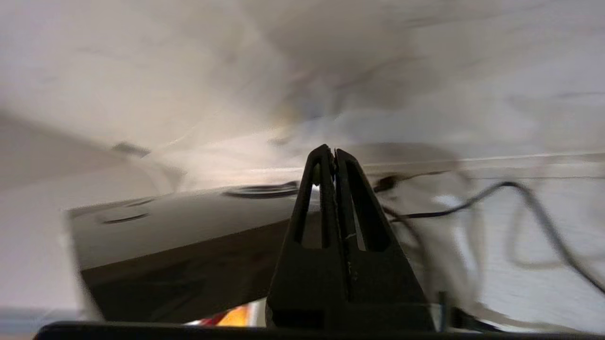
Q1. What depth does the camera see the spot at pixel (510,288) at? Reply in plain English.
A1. In camera coordinates, the spot at pixel (510,288) has a depth of 376 millimeters.

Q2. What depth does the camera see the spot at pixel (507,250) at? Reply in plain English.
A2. In camera coordinates, the spot at pixel (507,250) has a depth of 383 millimeters.

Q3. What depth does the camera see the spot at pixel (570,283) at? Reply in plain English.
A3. In camera coordinates, the spot at pixel (570,283) has a depth of 343 millimeters.

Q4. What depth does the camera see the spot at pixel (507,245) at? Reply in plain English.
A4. In camera coordinates, the spot at pixel (507,245) has a depth of 383 millimeters.

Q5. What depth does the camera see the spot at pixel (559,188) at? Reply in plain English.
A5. In camera coordinates, the spot at pixel (559,188) has a depth of 357 millimeters.

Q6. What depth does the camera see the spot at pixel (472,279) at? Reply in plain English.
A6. In camera coordinates, the spot at pixel (472,279) has a depth of 400 millimeters.

